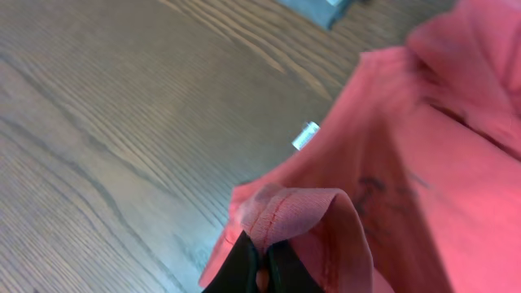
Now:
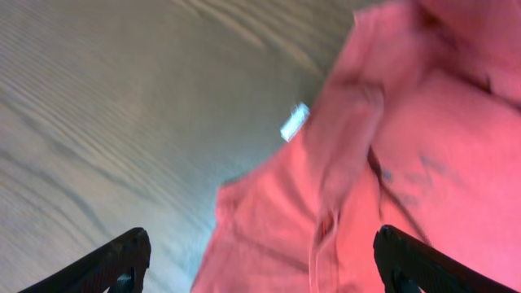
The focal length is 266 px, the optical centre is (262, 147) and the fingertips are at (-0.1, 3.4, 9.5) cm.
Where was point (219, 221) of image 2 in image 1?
[231, 217]
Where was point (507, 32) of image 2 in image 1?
[478, 80]
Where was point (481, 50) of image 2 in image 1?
[459, 92]
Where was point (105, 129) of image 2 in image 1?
[137, 129]
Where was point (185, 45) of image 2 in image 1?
[218, 65]
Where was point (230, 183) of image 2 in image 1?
[245, 183]
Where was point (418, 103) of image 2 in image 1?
[408, 128]
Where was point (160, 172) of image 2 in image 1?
[182, 169]
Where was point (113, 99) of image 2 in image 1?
[149, 104]
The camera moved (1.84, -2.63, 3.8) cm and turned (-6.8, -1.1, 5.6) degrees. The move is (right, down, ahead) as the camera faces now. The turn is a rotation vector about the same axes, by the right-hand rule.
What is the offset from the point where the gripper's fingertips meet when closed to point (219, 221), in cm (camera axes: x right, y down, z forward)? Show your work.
Match in image 1: (231, 217)
Lens distortion: small
With the camera's turn undone = (231, 217) rotated by (6.8, 1.1, -5.6) degrees = (242, 186)
Shift in y = 186 - 221 = -35 px
Pixels from centre = 186 - 147 = 39 px
Depth = (focal length * move down - pixels from centre * move ahead) / shift = (266 * (-2.63) - 39 * 3.8) / (-35) = (-699.58 - 148.2) / (-35) = -847.78 / (-35) = 24.2 cm
Right of the camera = (x - centre x) * depth / focal length = (219 - 262) * 24.2 / 266 = -3.9 cm
Down from the camera = (y - centre y) * depth / focal length = (221 - 147) * 24.2 / 266 = 6.7 cm
From the fingertips = (right, down, depth) - fingertips = (-3.9, 6.7, 24.2) - (-0.1, 3.4, 9.5) = (-3.8, 3.3, 14.7) cm
Between the fingers? no
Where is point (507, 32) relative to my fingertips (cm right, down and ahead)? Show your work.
Match in image 1: (478, 80)
Lens distortion: small
With the camera's turn undone = (478, 80) rotated by (6.8, 1.1, -5.6) degrees = (487, 21)
Shift in x = 487 - 507 = -20 px
Pixels from centre = 487 - 262 = 225 px
Depth = (focal length * move right - pixels from centre * move ahead) / shift = (266 * 1.84 - 225 * 3.8) / (-20) = (489.44 - 855) / (-20) = -365.56 / (-20) = 18.3 cm
Right of the camera ≈ 17.1 cm
Down from the camera ≈ -8.0 cm
From the fingertips = (right, down, depth) - fingertips = (17.1, -8.0, 18.3) - (-0.1, 3.4, 9.5) = (17.2, -11.4, 8.8) cm
Between the fingers? no
